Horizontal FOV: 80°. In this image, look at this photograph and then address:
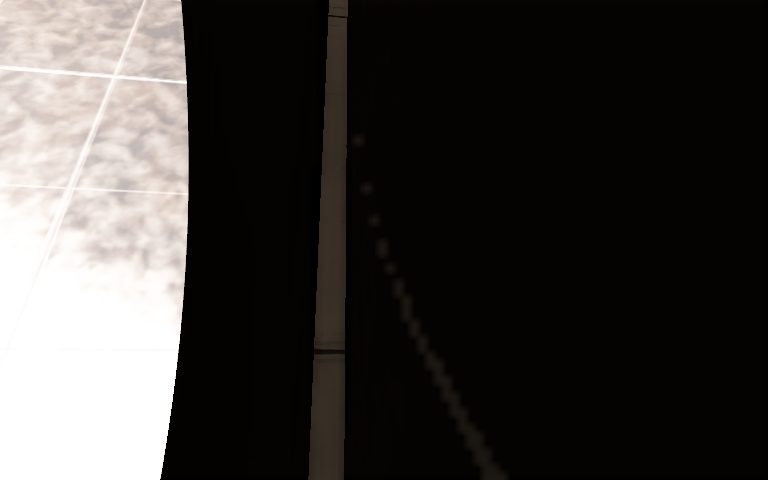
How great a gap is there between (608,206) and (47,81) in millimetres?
1196

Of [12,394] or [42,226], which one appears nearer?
[12,394]

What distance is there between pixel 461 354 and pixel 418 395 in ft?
0.219

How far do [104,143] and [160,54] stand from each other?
28.0cm

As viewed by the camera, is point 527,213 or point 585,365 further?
point 527,213

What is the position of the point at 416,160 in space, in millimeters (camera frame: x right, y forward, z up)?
(16, 226, 39)

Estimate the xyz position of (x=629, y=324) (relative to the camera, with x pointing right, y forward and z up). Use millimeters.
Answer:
(36, 67, -12)

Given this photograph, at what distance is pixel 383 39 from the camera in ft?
1.262

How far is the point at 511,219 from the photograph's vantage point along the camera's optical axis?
4.32 inches

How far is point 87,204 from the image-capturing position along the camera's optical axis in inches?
32.30

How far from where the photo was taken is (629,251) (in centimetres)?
6.7

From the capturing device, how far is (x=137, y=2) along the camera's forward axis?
1.129 metres

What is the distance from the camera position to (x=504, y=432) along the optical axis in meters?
0.109

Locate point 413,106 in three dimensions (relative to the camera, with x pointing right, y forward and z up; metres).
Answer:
(0.015, 0.240, 0.070)

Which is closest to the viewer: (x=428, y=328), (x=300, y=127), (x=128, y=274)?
(x=300, y=127)

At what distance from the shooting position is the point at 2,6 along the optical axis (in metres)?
1.057

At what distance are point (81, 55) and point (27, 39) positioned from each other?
12.6 centimetres

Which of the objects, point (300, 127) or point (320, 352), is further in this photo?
point (320, 352)

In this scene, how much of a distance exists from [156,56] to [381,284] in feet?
3.209

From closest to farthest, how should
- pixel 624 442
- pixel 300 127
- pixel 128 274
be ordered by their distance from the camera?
1. pixel 624 442
2. pixel 300 127
3. pixel 128 274

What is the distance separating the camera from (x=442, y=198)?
0.571 feet

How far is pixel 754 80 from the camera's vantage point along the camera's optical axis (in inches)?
1.92

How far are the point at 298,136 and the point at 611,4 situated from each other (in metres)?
0.059
